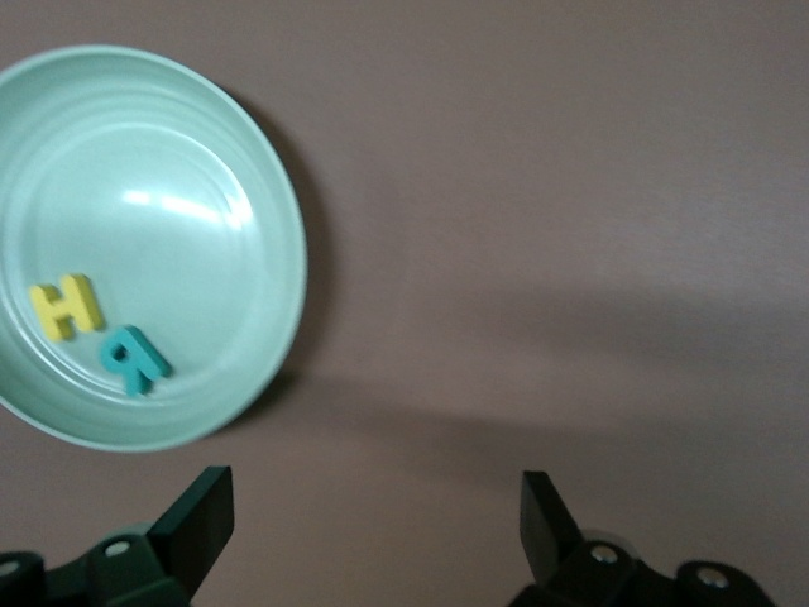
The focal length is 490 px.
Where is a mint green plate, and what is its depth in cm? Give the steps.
Pixel: (144, 186)
Edges: (152, 55), (152, 449)
Apparent size = 449 - 55 = 394 px
Physical size ≈ 19.6 cm
Distance from the camera = focal length × physical size / apparent size = 490 × 19.6 / 394 = 24.4 cm
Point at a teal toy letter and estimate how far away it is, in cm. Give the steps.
Pixel: (128, 354)
Edges: (112, 335), (151, 382)
Apparent size = √((151 - 112)² + (382 - 335)²) = 61 px
Physical size ≈ 3.2 cm
Distance from the camera = focal length × physical size / apparent size = 490 × 3.2 / 61 = 25.7 cm
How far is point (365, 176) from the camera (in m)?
0.25
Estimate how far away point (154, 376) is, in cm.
26.5
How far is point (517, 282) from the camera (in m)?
0.26
